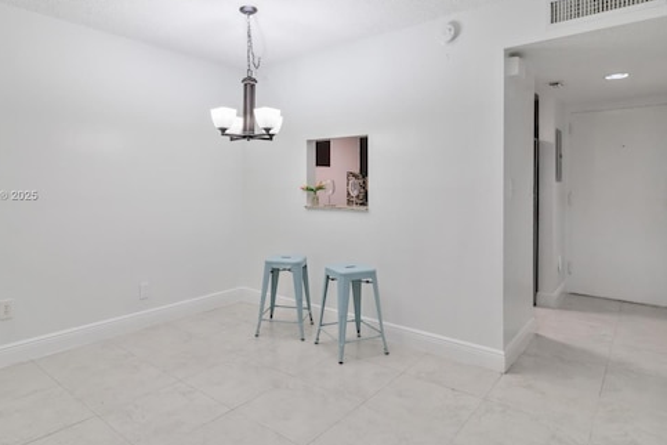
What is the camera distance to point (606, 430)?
222 centimetres

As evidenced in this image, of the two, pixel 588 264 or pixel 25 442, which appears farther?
pixel 588 264

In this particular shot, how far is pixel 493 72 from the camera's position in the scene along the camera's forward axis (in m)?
2.76

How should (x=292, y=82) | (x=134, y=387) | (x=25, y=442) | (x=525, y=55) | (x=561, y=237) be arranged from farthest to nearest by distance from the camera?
(x=561, y=237), (x=292, y=82), (x=525, y=55), (x=134, y=387), (x=25, y=442)

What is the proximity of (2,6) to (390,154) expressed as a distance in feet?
9.27

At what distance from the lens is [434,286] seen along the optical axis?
10.2 ft

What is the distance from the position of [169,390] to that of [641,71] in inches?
158

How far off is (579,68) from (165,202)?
11.4ft

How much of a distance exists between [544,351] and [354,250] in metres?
1.54

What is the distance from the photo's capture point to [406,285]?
3231 millimetres

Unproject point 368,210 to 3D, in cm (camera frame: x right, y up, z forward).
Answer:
(27, 10, 337)

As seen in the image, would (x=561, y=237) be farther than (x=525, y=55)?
Yes

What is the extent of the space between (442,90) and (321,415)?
2.21 meters

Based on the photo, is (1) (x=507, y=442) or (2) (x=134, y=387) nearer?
(1) (x=507, y=442)

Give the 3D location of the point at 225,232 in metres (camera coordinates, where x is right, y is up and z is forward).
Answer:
(-1.08, -0.10, 4.14)

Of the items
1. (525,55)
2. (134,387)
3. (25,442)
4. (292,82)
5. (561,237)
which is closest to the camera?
(25,442)

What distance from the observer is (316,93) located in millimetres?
3634

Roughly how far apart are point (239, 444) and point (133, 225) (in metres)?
2.09

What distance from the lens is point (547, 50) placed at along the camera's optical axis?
2778 mm

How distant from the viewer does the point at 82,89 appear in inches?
116

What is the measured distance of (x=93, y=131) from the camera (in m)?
3.05

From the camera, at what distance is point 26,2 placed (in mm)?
2498

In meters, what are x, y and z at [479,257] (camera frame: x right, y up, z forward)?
(0.97, -0.23, 2.90)
